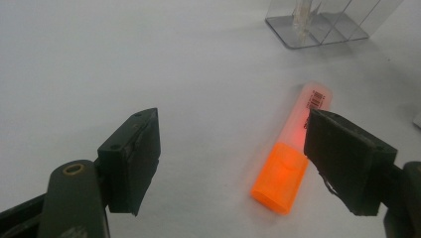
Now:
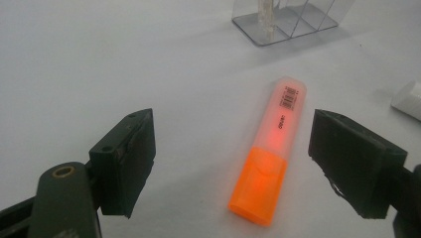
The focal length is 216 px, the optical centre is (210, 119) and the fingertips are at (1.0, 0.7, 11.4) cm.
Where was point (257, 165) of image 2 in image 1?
[281, 159]
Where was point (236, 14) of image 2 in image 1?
[270, 15]
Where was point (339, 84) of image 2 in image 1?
[363, 95]
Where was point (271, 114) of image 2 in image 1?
[297, 114]
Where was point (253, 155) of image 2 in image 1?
[277, 149]
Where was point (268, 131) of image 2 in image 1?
[293, 129]
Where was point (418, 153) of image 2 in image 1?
out of view
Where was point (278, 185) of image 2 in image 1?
[299, 179]
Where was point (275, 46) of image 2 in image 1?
[305, 50]
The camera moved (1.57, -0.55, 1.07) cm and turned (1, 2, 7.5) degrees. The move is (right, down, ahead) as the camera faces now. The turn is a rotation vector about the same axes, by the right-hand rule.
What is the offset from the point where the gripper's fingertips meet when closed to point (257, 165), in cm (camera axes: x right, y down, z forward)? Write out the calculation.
In image 1: (281, 159)
Lens distortion: small
Without the rotation = (281, 159) rotated by (-1, -2, -7.5) degrees = (278, 153)
Parallax in x = 278 − 257 = 21 px
Pixels from centre = 278 − 210 = 68 px
Depth = (focal length × move right − pixels from centre × move ahead) / parallax = (216 × 1.57 − 68 × 1.07) / 21 = (339.12 − 72.76) / 21 = 266.36 / 21 = 12.7 cm
Right of the camera = (x − centre x) × depth / focal length = (257 − 210) × 12.7 / 216 = 2.8 cm
Down from the camera = (y − centre y) × depth / focal length = (165 − 119) × 12.7 / 216 = 2.7 cm
Offset = (right, down, depth) − fingertips = (2.8, 2.7, 12.7) − (1.0, 0.7, 11.4) = (1.8, 2.0, 1.3) cm
Between the fingers? no
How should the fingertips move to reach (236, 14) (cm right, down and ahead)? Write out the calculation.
In image 1: (270, 15)
Lens distortion: small
Without the rotation = (270, 15) rotated by (-1, -2, -7.5) degrees = (248, 14)
Parallax in x = 248 − 236 = 12 px
Pixels from centre = 248 − 210 = 38 px
Depth = (focal length × move right − pixels from centre × move ahead) / parallax = (216 × 1.57 − 38 × 1.07) / 12 = (339.12 − 40.66) / 12 = 298.46 / 12 = 24.9 cm
Right of the camera = (x − centre x) × depth / focal length = (236 − 210) × 24.9 / 216 = 3.0 cm
Down from the camera = (y − centre y) × depth / focal length = (14 − 119) × 24.9 / 216 = -12.1 cm
Offset = (right, down, depth) − fingertips = (3.0, -12.1, 24.9) − (1.0, 0.7, 11.4) = (2.0, -12.8, 13.5) cm
Between the fingers? no
